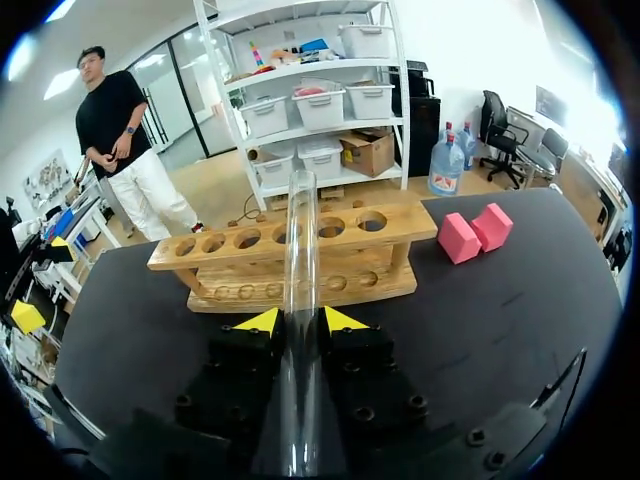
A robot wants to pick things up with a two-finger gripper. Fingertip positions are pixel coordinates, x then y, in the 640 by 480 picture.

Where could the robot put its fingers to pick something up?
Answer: [[432, 229], [484, 257]]

